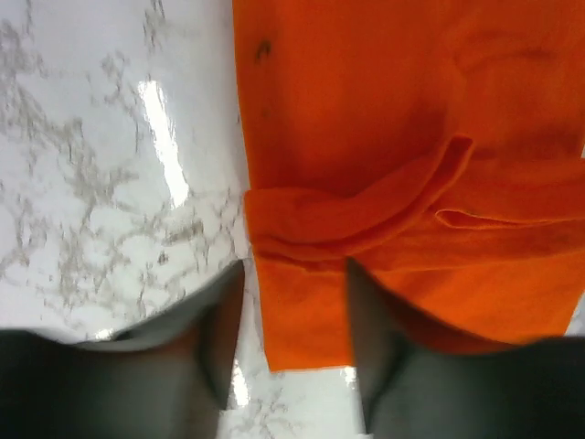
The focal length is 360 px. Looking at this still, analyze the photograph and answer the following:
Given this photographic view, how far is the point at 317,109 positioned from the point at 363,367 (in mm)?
109

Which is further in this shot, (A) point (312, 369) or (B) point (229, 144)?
(A) point (312, 369)

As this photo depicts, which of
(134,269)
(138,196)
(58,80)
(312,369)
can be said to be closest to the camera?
(58,80)

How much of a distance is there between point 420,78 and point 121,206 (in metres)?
0.161

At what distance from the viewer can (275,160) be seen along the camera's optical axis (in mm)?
172

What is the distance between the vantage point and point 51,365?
0.038 metres

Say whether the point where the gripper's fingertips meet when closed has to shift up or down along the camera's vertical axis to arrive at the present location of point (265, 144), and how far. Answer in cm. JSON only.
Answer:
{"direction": "up", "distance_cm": 5.4}

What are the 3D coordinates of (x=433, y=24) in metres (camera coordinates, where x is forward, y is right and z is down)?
(0.152, 0.058, -0.084)

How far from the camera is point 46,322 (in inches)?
8.56

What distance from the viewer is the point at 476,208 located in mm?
168

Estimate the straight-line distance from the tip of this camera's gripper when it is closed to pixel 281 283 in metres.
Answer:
0.060

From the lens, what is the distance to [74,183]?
18.0cm

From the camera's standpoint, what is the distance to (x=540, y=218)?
174mm

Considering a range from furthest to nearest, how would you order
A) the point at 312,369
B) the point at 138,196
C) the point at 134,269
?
the point at 312,369 → the point at 134,269 → the point at 138,196

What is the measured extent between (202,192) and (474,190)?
138mm

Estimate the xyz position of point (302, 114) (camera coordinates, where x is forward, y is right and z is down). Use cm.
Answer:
(16.2, 0.2, -4.8)

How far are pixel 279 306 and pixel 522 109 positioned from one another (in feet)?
0.554

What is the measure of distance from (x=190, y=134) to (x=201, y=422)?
133 millimetres

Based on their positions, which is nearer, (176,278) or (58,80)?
(58,80)

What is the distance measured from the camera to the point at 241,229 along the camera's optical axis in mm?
205

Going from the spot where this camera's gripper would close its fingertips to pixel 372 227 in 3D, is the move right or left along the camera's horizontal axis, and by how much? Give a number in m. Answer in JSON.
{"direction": "right", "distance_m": 0.036}

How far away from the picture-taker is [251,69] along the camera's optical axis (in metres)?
0.153

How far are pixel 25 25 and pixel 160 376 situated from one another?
16.5 centimetres

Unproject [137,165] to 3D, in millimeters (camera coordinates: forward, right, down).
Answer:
(180, -81, -28)

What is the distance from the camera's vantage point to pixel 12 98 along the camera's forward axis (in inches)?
6.22

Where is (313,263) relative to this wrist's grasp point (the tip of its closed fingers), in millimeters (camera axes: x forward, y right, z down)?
(29, 9, 3)
